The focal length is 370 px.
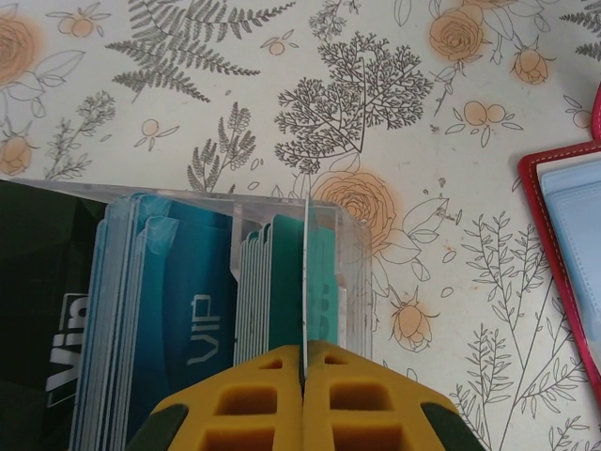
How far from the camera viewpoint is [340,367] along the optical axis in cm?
7.7

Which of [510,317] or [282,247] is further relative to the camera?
[510,317]

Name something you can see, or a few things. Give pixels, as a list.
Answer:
- box [349, 226]

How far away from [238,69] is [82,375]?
14.7 centimetres

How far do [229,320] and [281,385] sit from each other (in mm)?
56

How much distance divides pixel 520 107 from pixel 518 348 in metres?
0.113

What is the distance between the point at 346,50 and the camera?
7.23 inches

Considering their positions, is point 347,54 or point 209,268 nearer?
point 209,268

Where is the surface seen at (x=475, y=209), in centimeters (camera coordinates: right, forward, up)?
(8.2, 16.9, 0.7)

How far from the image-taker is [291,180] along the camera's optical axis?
0.171 meters

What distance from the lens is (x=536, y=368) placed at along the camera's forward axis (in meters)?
0.156

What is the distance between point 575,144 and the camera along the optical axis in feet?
0.558

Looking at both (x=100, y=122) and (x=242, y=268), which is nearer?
(x=242, y=268)

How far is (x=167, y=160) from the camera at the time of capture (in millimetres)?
173

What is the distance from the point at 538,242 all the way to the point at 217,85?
167mm

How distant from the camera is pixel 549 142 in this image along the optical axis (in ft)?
0.572

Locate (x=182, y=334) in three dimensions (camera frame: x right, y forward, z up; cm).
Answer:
(-3.3, 10.7, -3.2)

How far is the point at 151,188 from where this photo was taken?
171 millimetres
